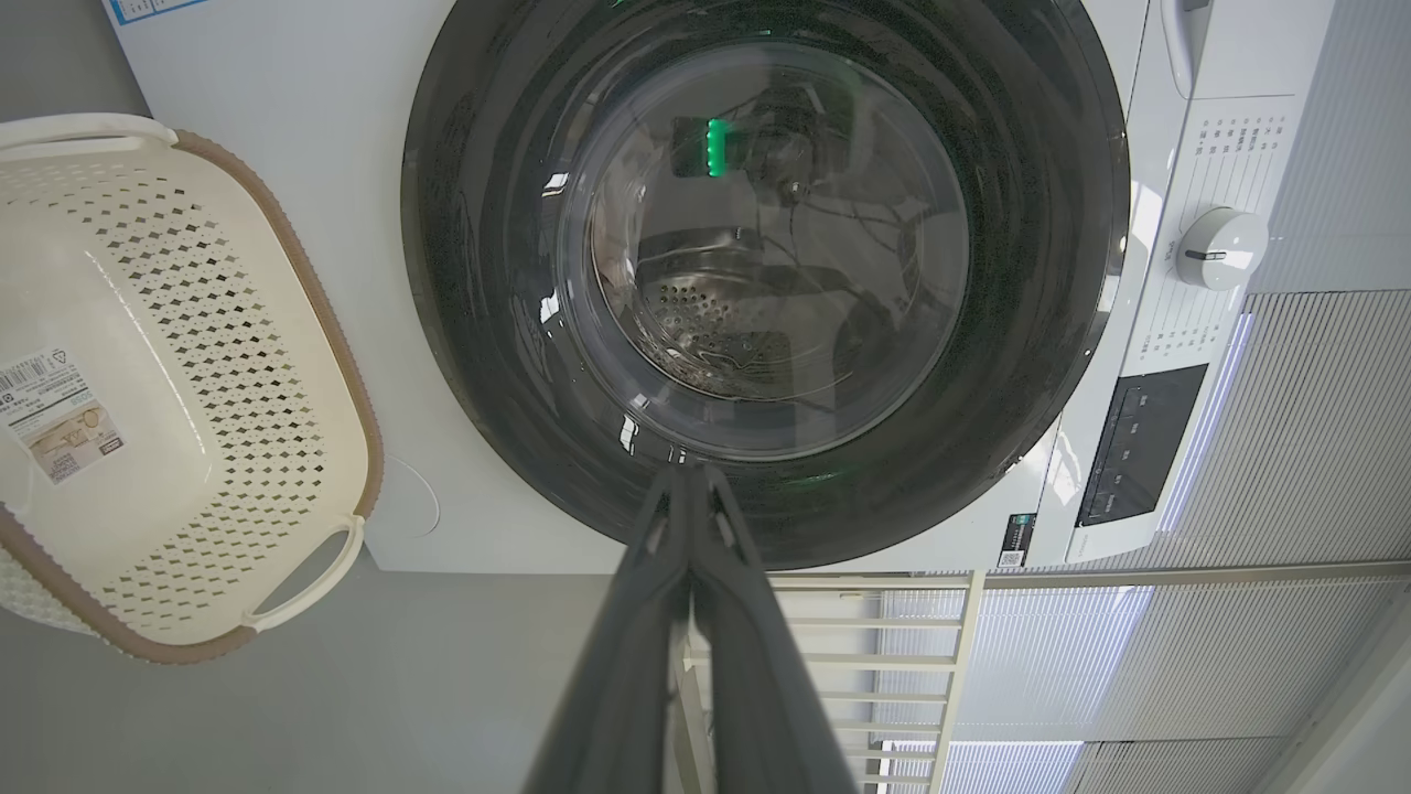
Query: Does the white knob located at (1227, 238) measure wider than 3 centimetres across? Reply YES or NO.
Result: YES
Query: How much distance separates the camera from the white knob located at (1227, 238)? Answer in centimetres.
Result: 30.7 centimetres
